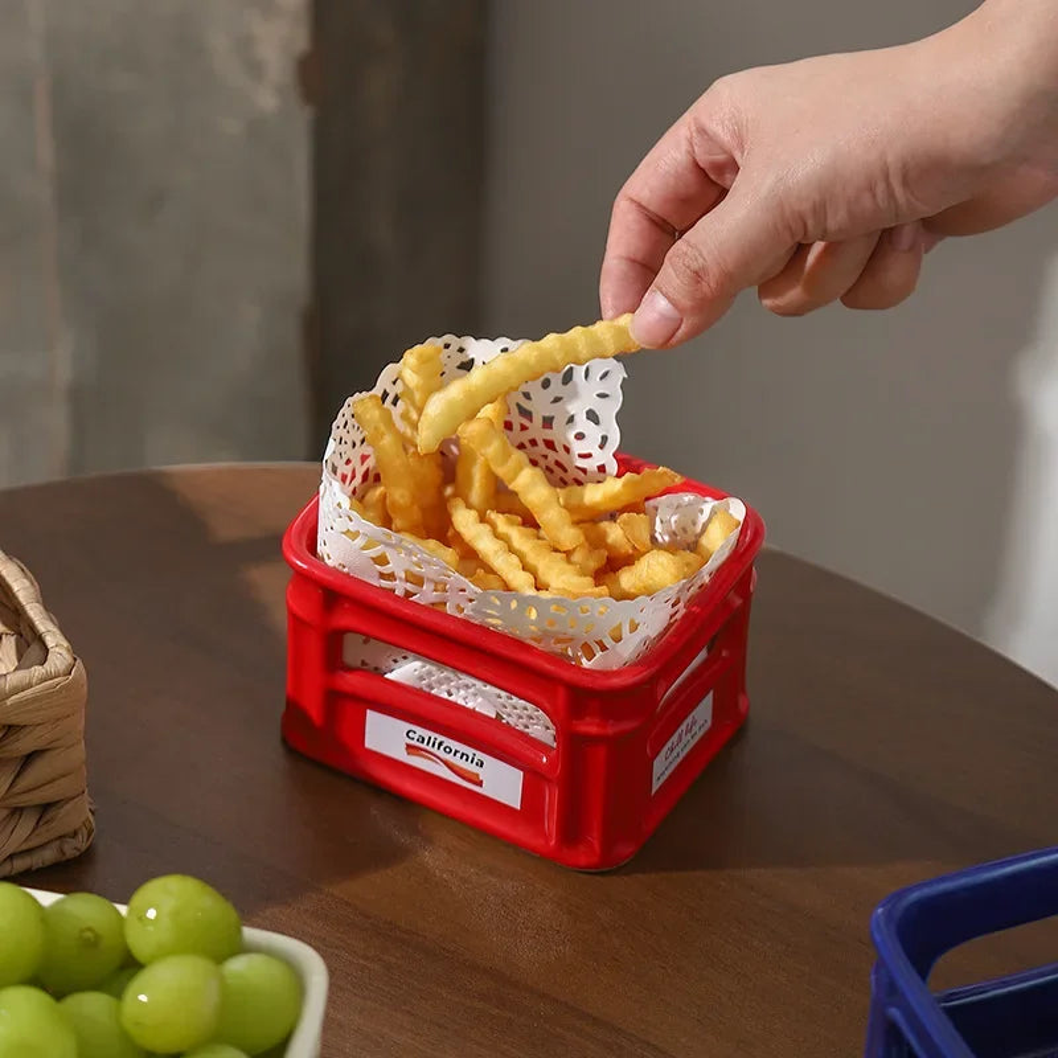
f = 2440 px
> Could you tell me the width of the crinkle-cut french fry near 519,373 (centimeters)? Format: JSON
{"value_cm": 1.0}
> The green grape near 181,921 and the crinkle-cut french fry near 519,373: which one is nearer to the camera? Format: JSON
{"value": "green grape"}
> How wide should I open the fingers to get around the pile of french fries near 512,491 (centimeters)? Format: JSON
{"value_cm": 12.4}
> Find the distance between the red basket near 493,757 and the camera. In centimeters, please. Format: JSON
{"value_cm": 79.2}
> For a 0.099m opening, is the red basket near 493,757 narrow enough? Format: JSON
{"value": false}
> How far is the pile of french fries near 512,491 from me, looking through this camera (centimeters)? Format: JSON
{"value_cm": 83.5}
